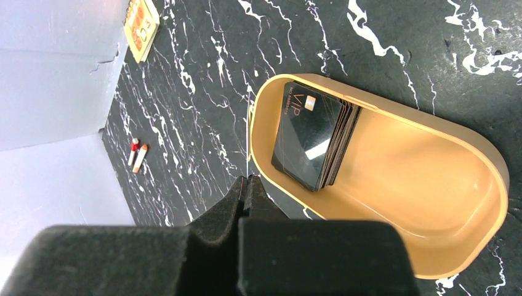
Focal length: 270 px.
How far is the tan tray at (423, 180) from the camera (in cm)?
18.1
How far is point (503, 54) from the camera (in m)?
0.152
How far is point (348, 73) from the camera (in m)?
0.220
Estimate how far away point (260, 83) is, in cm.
29.5
